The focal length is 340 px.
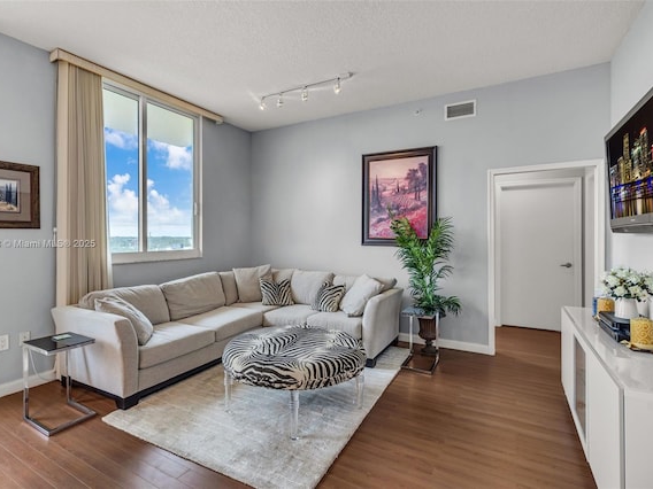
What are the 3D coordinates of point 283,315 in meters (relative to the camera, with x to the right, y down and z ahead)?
(-0.49, 0.79, 3.86)

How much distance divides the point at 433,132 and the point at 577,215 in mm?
2309

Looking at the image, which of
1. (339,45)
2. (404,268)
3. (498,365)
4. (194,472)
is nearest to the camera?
(194,472)

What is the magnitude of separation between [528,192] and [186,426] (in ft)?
16.6

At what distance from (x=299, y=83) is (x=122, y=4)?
1.74 metres

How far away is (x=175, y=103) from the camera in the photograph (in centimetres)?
397

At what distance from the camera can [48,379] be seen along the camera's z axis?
300 cm

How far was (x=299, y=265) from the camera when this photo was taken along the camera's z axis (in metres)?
4.98

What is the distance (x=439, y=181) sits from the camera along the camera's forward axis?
410 centimetres

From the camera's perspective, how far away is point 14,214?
2.76m

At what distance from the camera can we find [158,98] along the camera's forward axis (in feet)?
12.4

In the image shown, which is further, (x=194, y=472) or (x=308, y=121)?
(x=308, y=121)

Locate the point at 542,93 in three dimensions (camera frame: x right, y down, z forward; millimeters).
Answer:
(2206, -1550, 3597)

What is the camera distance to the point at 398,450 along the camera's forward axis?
2116 millimetres

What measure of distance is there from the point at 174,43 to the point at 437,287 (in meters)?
3.61

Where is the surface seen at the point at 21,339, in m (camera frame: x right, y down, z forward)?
(-2.57, 0.80, 2.82)

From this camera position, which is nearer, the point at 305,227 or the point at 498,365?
the point at 498,365

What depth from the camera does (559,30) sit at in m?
2.78

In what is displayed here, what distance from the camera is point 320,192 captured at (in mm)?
4843

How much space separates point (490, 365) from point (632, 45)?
2.96 meters

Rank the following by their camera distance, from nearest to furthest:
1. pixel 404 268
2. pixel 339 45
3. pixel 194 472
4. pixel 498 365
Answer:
pixel 194 472 < pixel 339 45 < pixel 498 365 < pixel 404 268

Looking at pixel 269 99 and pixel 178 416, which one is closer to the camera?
pixel 178 416

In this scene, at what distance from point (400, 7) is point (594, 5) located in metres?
1.37
